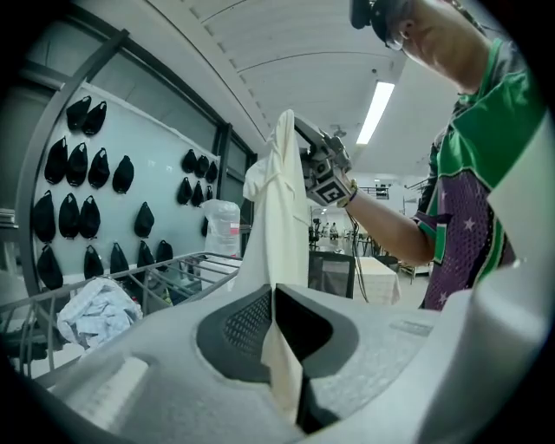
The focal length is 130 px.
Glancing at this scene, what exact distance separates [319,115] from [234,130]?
1382mm

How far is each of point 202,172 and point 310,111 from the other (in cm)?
181.6

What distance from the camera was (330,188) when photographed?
0.745 ft

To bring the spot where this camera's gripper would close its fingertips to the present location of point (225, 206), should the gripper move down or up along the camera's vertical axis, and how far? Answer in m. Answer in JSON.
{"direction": "up", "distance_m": 0.138}

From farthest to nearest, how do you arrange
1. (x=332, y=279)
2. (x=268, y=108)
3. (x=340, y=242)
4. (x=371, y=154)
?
(x=340, y=242)
(x=371, y=154)
(x=268, y=108)
(x=332, y=279)

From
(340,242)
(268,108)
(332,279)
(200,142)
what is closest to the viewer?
(332,279)

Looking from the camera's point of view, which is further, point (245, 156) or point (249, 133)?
point (245, 156)

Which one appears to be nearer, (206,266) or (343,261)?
(343,261)

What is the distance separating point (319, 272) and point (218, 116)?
2.146m

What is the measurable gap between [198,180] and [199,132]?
671mm

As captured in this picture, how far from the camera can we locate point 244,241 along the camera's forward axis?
2401 mm

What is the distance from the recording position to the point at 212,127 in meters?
1.528

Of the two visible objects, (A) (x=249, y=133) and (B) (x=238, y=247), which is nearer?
(B) (x=238, y=247)

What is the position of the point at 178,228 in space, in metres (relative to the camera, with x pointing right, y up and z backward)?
(-0.921, -0.104, -1.106)

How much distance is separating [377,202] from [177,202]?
4.700 feet

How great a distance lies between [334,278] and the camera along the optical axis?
78.9cm

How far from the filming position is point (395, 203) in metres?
5.253

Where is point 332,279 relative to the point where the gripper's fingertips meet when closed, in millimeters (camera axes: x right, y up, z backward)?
(392, -366, -683)

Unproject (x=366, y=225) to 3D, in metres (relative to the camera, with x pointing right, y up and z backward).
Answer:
(0.209, -0.016, -0.258)

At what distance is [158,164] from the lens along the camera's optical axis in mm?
869

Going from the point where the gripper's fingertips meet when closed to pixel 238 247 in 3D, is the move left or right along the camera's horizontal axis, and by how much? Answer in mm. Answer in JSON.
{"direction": "left", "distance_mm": 309}

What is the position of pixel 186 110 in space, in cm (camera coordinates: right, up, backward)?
(-100.1, 123.4, -107.9)

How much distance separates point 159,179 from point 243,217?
5.322ft

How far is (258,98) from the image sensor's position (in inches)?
57.79

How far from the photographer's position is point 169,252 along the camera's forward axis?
95.1 cm

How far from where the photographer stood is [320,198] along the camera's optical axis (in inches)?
9.84

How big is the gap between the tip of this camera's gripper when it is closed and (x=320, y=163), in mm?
206
